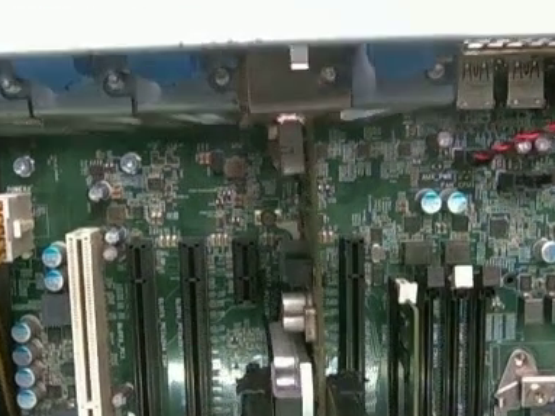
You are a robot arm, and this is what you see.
Looking at this photo, would you say pixel (294, 113) is nearer to the camera than pixel (435, 293)? Answer yes or no. yes
Which one is more distant from the lens: pixel (154, 99) or pixel (399, 392)? pixel (399, 392)
I'd like to know the distance between pixel (294, 113) and pixel (435, 38). Measure in inches. 1.8 in
What is the distance between the camera and pixel (386, 268) in inches? 8.9 in
Is distance camera to pixel (435, 38) smaller than 1 in? Answer yes or no. no
Estimate the real-world distance between pixel (435, 293) and pixel (399, 392). Measure in inches. 1.8 in
